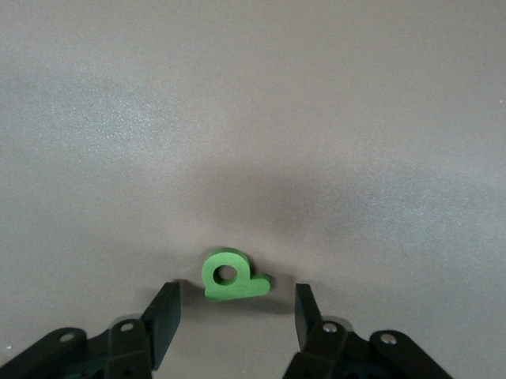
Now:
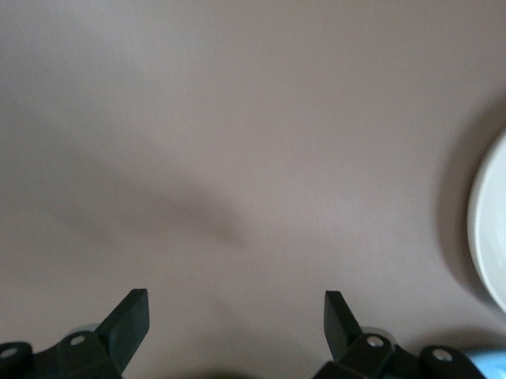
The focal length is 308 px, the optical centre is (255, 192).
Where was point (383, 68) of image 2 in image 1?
out of view
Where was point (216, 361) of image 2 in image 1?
out of view
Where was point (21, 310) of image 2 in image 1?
out of view
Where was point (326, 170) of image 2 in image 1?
out of view
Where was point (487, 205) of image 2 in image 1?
out of view
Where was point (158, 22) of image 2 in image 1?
out of view
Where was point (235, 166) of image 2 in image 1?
out of view
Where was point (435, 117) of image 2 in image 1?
out of view
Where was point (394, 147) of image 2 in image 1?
out of view
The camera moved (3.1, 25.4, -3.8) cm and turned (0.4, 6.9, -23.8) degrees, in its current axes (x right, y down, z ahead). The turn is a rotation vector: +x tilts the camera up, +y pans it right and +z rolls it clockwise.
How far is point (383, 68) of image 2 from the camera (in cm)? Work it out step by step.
Same point in image 1: out of view, so can't triangulate
Depth by eye ≈ 22.6 cm
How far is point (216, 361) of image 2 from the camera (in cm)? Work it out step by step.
Same point in image 1: out of view, so can't triangulate
Depth by eye ≈ 23.8 cm
